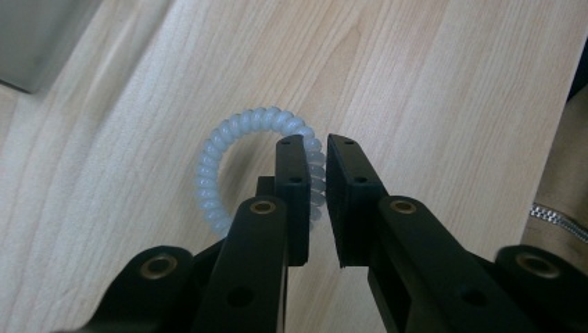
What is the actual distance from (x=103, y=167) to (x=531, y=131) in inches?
8.29

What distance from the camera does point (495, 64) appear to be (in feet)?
0.516

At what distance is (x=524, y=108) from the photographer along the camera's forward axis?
158 mm

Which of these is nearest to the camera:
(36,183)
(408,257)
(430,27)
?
(408,257)

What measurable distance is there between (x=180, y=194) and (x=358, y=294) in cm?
9.3

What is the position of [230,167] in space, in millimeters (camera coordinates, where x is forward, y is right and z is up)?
(136, -29, 0)

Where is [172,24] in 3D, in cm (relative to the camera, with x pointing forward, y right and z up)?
(13.7, -5.6, 6.5)

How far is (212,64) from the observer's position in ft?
0.453

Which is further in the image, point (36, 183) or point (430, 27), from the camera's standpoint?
point (430, 27)

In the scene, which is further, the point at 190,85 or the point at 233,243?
the point at 190,85

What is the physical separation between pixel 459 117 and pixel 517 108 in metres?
0.034

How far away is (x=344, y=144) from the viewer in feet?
0.343

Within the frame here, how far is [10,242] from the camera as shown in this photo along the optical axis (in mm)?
123

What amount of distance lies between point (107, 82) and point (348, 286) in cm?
14.2

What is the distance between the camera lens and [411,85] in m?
0.150

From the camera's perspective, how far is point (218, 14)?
0.140 metres

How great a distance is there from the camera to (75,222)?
4.97 inches
